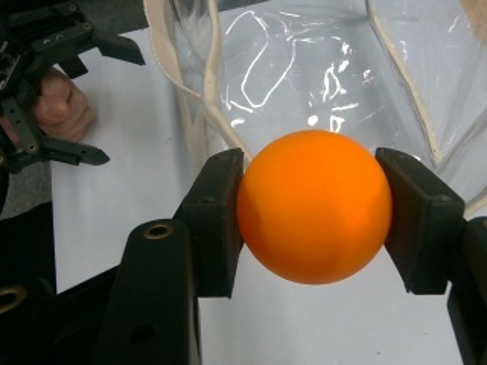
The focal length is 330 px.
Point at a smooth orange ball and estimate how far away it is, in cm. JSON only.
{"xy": [314, 198], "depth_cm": 8.5}
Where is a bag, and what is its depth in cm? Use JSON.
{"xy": [422, 76], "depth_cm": 36.0}
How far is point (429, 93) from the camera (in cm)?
35.4
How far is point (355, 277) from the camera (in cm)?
31.0
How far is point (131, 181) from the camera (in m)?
0.346
